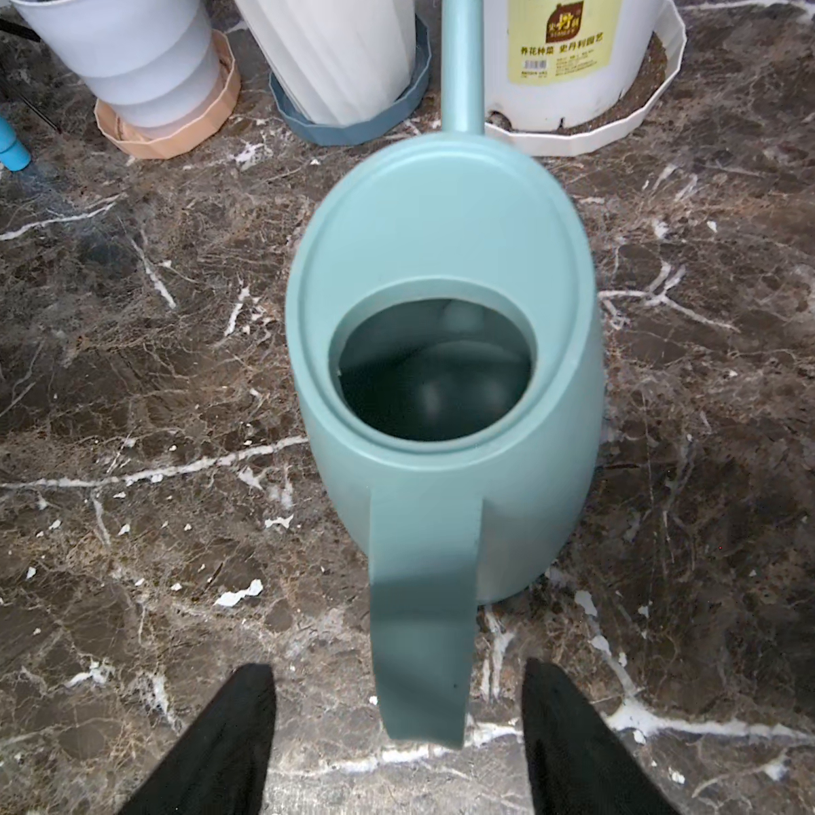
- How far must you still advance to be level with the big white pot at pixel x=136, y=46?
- Only counting the approach direction, the big white pot at pixel x=136, y=46 is forward of the fingertip plane by 335 mm.
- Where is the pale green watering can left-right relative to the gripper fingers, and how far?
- Lining my fingers up with the pale green watering can takes a sideways move of 18 mm right.
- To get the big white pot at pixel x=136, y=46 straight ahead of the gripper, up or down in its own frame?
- For pointing at the big white pot at pixel x=136, y=46, the required vertical shift in the tool frame is up.
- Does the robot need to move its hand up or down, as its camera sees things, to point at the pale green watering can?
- For the jaws to point directly at the pale green watering can, the camera frame direction is up.
